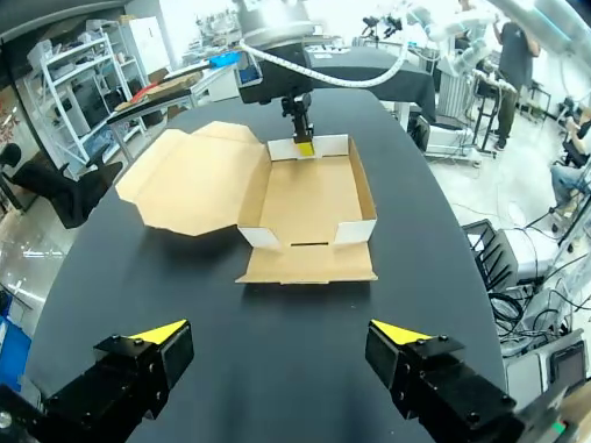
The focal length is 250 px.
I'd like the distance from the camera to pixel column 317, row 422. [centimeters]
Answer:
16.0 centimeters
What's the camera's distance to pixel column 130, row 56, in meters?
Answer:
2.258 meters
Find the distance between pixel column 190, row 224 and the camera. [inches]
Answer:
9.7 inches
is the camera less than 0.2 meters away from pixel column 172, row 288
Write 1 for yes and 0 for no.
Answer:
0
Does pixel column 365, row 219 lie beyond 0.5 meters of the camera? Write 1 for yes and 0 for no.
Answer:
0
